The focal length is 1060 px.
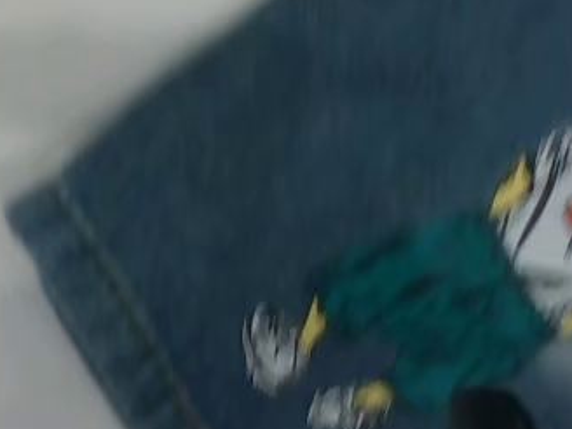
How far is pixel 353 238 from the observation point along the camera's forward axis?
330mm

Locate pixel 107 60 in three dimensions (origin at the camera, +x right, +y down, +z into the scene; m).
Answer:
(-0.054, -0.046, 0.323)

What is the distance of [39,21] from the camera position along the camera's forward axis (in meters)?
0.32

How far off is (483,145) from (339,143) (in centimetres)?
4.5

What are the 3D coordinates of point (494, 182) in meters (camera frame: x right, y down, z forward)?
(0.065, -0.010, 0.333)

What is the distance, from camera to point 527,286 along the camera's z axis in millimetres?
337

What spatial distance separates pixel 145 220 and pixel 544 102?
0.421 ft

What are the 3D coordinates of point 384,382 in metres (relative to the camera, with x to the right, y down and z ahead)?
(0.031, 0.054, 0.338)

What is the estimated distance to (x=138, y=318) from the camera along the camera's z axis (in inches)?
12.77

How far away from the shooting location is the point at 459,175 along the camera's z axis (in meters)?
0.33

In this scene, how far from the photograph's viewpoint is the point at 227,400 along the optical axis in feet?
1.09

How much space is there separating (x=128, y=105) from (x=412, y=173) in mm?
89

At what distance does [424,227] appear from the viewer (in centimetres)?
33.2

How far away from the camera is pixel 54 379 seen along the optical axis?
1.073 ft

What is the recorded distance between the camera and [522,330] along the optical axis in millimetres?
339

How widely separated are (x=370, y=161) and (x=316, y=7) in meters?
0.05

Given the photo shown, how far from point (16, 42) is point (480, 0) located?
13.9 cm

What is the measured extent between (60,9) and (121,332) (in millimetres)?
98
